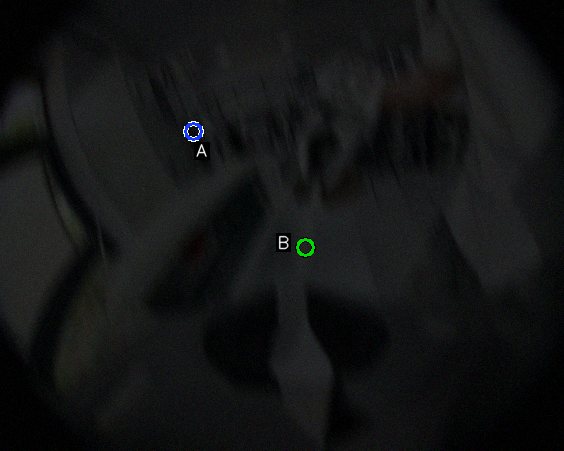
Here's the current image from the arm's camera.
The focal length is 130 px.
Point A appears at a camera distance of 0.833 m.
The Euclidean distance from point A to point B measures 1.328 m.
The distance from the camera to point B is 0.127 m.
